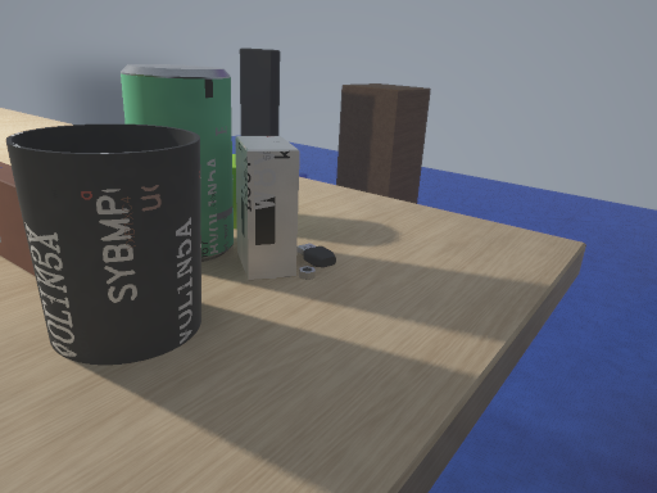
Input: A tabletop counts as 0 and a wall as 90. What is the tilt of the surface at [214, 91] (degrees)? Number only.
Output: 90
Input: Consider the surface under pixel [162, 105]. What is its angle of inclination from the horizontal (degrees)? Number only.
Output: 90
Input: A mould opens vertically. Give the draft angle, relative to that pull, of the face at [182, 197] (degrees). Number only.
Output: 2
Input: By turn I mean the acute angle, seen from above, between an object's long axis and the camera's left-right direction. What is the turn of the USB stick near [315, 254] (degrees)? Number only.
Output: 54
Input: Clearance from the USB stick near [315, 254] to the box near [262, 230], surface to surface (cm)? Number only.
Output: 1
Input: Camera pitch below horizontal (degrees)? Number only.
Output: 21
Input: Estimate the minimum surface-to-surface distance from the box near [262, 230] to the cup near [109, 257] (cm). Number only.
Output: 4
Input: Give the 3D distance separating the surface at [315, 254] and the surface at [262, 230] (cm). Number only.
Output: 5
